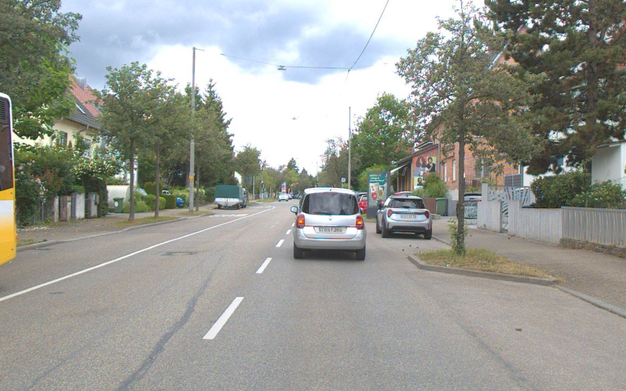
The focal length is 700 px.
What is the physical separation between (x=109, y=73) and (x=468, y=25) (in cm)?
1916

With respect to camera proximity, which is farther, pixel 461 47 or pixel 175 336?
pixel 461 47

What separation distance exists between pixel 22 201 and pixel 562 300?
848cm

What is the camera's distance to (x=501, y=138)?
14.8 m

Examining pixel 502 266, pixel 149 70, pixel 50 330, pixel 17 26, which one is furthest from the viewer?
pixel 149 70

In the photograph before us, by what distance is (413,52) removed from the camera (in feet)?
53.3

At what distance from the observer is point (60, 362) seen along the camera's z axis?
6417mm

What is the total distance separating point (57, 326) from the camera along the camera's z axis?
8.07 meters

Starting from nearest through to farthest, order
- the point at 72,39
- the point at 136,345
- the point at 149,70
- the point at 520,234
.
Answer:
the point at 136,345, the point at 72,39, the point at 520,234, the point at 149,70

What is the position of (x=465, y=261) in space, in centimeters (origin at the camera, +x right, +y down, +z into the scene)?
(318, 130, 1453)

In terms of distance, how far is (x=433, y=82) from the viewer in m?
14.7

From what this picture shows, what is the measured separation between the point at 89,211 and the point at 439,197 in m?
20.4

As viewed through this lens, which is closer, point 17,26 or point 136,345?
point 136,345

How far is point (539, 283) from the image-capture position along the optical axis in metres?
12.5

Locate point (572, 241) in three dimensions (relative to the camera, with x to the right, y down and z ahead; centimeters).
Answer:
(709, 120, 1900)

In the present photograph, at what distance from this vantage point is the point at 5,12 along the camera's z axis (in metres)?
15.2

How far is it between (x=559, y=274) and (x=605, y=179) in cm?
836

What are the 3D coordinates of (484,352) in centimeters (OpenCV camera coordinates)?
(171, 149, 694)

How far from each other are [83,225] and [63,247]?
34.7ft

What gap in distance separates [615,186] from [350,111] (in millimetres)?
58041

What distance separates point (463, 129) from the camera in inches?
599

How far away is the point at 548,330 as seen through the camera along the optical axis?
8.30 metres

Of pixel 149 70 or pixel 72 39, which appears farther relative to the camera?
pixel 149 70
